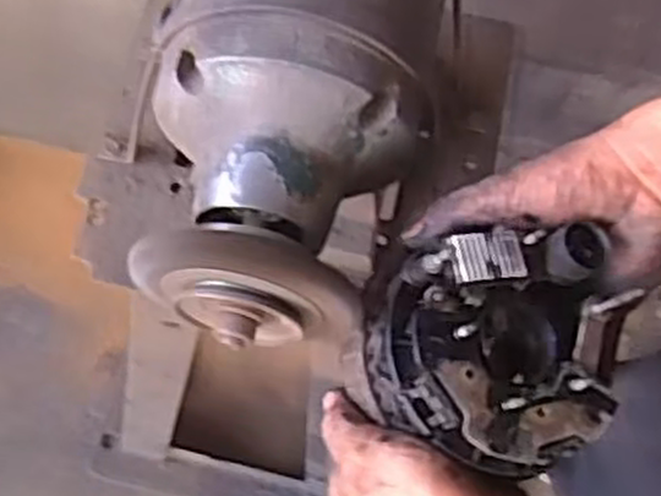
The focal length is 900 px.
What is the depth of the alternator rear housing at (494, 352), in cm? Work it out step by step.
Edges: (346, 356), (616, 354)
True span ≈ 14.1 cm
Span in the image = √((616 − 346)² + (356 − 354)²) = 270 px
Depth = focal length × true span ÷ span in the image = 900 × 14.1 ÷ 270 = 47.0 cm
